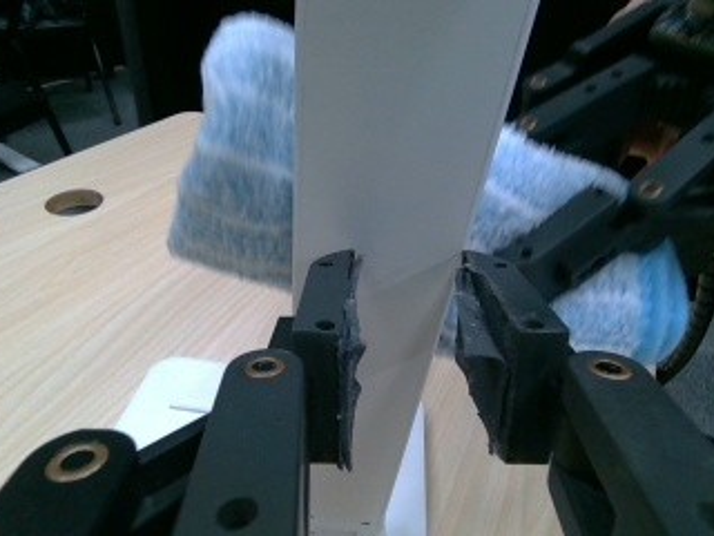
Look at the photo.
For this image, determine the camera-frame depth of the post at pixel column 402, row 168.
About 9.1 cm.
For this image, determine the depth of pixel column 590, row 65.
About 15.7 cm.
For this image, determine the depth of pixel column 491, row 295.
About 8.5 cm.
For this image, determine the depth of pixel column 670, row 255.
About 13.0 cm.
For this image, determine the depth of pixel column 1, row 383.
About 30.0 cm.
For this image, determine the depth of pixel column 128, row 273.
About 39.0 cm.
